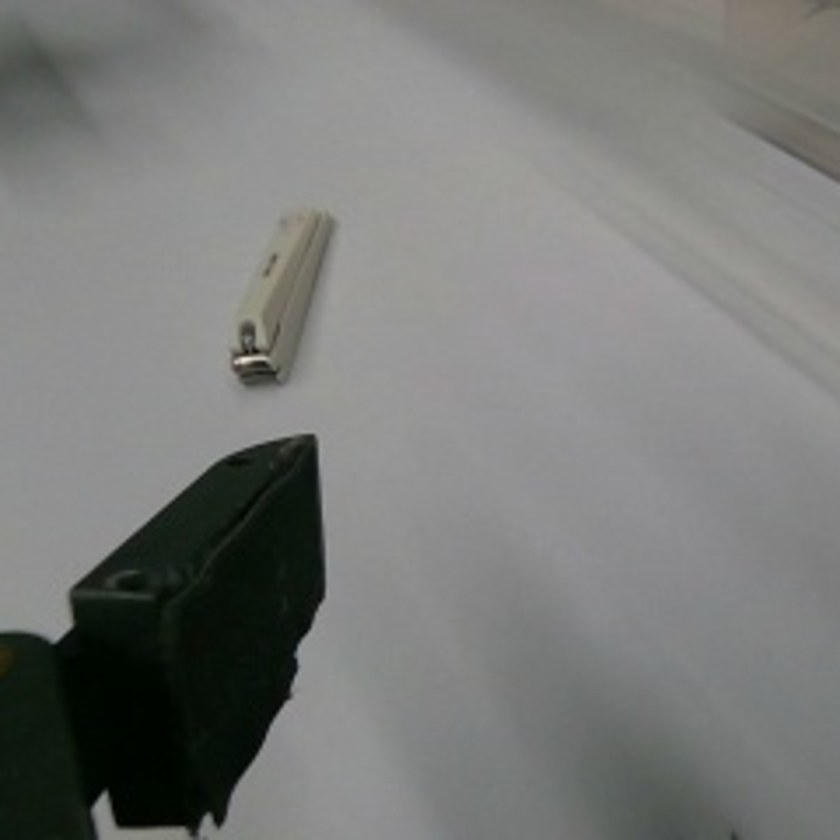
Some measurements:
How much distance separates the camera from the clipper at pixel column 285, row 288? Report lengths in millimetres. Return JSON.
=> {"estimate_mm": 219}
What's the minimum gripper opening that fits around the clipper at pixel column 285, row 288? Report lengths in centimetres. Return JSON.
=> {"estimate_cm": 1.7}
